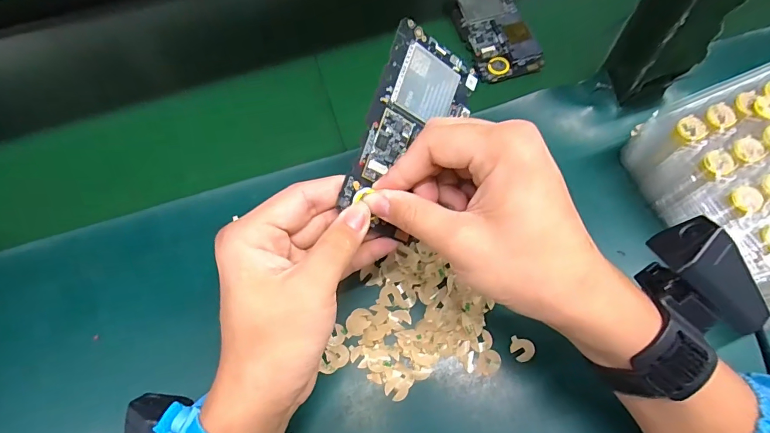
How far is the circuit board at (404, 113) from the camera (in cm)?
25.8
